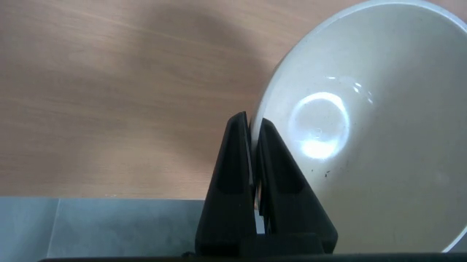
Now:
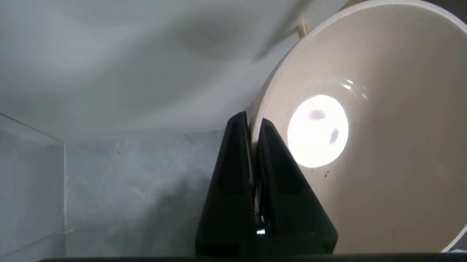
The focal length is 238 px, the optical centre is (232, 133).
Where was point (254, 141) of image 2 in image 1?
moved
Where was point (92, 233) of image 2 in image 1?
out of view
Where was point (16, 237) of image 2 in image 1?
out of view
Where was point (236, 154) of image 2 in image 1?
on the gripper
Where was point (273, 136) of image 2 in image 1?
on the gripper
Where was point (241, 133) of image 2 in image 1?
on the gripper
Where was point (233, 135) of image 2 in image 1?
on the gripper
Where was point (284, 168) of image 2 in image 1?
on the gripper
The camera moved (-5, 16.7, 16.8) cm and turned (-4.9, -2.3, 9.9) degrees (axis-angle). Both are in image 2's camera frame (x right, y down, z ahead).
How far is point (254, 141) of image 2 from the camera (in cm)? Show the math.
Match in image 1: it moved, so can't triangulate
Depth by eye ≈ 10.3 cm
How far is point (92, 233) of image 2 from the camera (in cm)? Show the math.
Match in image 1: out of view, so can't triangulate
Depth by eye ≈ 63.7 cm
